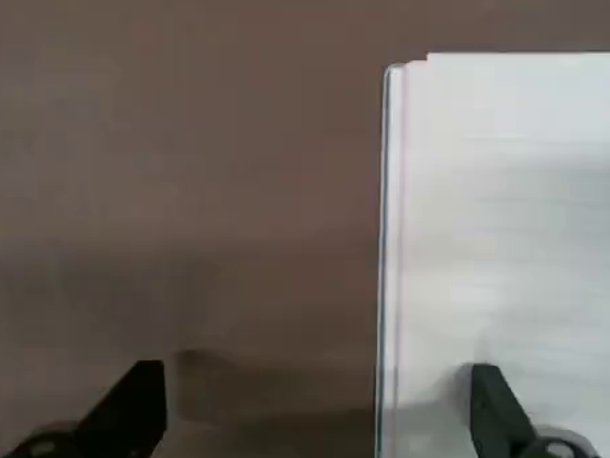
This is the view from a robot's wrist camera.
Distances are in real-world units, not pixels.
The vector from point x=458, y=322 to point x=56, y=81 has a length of 140mm.
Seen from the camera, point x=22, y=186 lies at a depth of 167mm.
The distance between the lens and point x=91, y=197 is 164mm.
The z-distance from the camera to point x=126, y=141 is 160mm.
